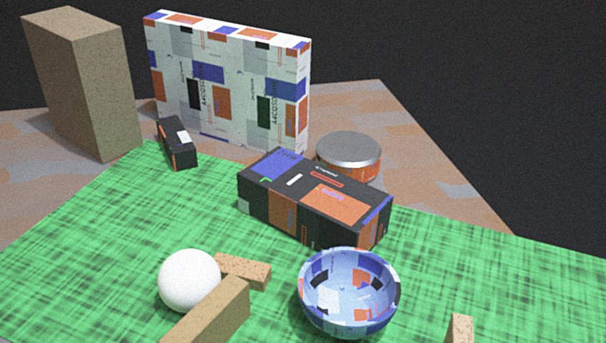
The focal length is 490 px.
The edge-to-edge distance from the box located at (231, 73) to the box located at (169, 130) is 1 centimeter.
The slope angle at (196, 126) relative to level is 90 degrees.
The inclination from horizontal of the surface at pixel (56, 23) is 0 degrees.
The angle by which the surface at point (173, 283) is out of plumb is 40 degrees.
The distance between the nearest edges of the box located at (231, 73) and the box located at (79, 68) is 5 centimeters.
